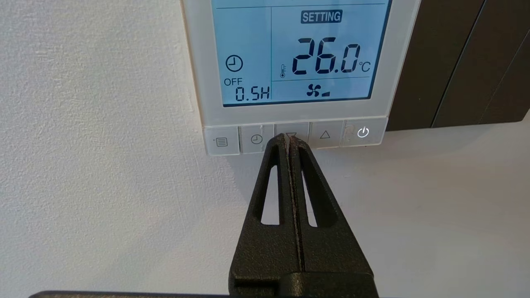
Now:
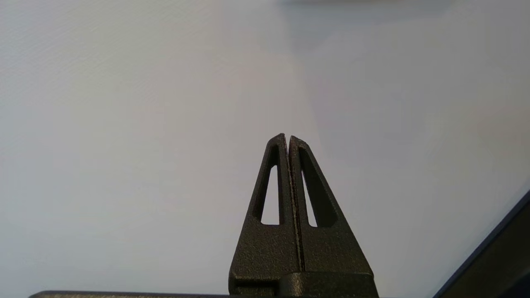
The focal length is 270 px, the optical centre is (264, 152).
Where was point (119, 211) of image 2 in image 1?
out of view
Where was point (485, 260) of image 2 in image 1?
out of view
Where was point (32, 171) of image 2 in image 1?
out of view
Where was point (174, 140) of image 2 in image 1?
out of view
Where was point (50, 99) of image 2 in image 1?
out of view
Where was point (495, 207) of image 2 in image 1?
out of view
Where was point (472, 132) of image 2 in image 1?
[499, 264]
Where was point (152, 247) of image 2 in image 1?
out of view
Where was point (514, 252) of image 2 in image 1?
out of view
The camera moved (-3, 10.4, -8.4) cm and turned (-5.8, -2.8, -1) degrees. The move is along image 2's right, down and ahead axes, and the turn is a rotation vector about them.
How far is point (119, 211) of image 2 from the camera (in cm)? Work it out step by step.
Same point in image 1: out of view, so can't triangulate
Depth ≈ 34.3 cm
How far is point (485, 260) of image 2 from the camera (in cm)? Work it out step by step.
Same point in image 1: out of view, so can't triangulate
Depth ≈ 56.6 cm
